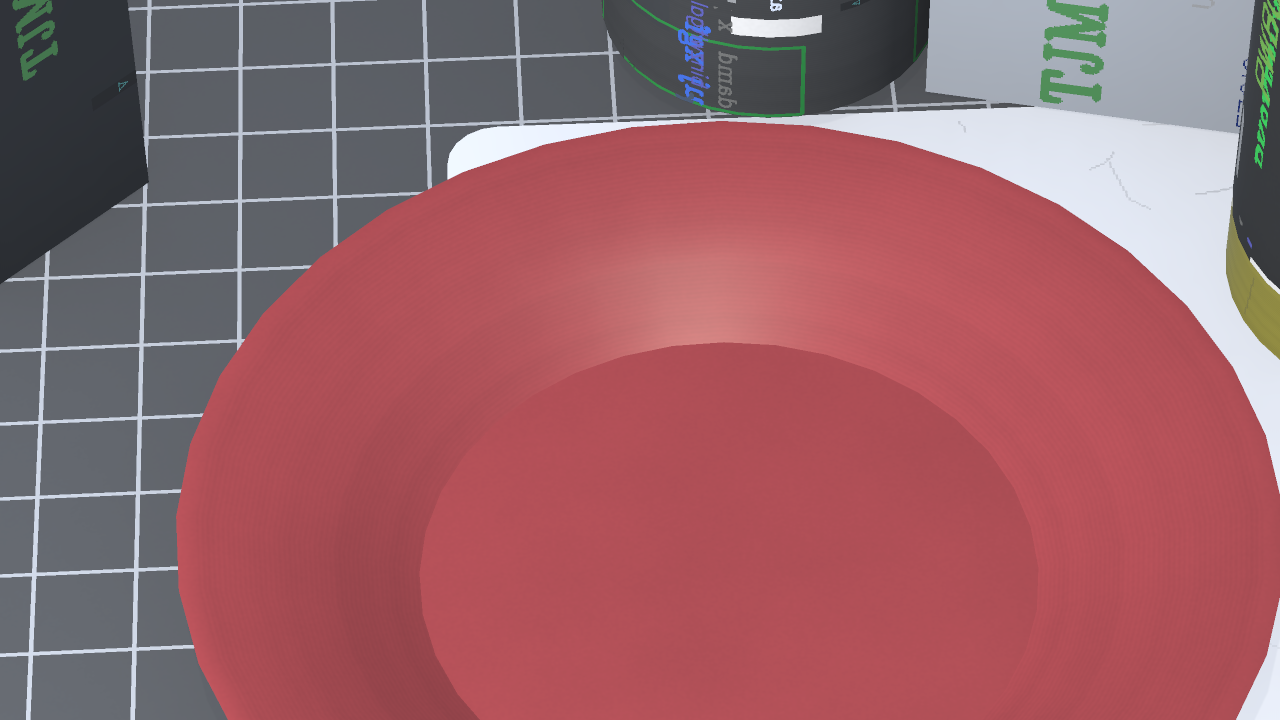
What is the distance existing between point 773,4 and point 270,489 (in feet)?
0.425

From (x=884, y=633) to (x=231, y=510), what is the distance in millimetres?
110

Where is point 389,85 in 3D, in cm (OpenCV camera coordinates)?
(-4.6, -5.1, 89.4)

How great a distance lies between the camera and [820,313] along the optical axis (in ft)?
2.769

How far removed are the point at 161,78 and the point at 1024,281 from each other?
16.9 cm

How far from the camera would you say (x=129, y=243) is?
0.867 m

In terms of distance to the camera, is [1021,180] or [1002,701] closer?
[1002,701]

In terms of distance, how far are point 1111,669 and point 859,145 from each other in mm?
118

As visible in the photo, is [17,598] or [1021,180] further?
[1021,180]

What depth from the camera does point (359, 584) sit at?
2.630 feet

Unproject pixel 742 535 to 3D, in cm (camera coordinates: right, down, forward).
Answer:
(1.7, 2.9, 81.4)

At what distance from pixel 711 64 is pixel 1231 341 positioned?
10.6 cm

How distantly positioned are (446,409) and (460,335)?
15 millimetres

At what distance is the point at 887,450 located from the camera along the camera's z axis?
0.826 metres

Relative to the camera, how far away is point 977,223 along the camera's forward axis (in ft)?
2.773

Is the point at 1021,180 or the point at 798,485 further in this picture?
the point at 1021,180

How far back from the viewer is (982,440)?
0.827m

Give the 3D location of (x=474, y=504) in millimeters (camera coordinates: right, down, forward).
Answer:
(-28, 24, 819)

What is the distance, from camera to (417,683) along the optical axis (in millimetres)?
790

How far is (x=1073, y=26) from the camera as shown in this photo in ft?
2.855

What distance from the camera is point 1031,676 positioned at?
0.791m
